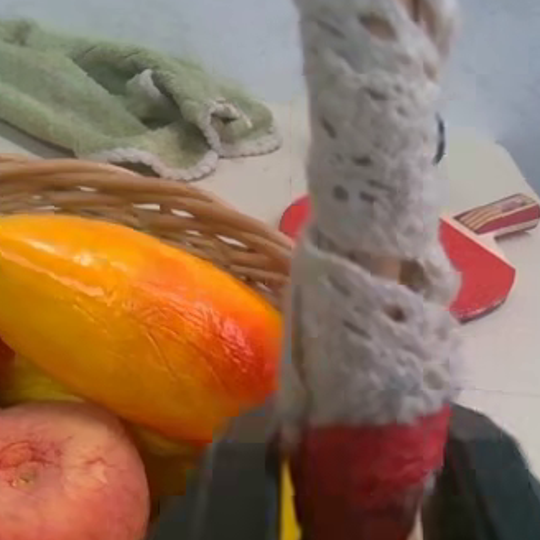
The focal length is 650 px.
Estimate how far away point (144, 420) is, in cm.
17.9
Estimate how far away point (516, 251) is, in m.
0.46
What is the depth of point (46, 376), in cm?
18.2
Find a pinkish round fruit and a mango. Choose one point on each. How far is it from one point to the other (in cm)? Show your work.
Pinkish round fruit: pixel (41, 491), depth ~ 15.8 cm
Mango: pixel (137, 323), depth ~ 17.0 cm
Gap in the image plane ~ 4.6 cm
Depth gap = 17.0 - 15.8 = 1.2 cm
Straight-line distance = sqrt(gap in the image plane**2 + depth gap**2) = sqrt(4.6**2 + 1.2**2) = 4.8 cm
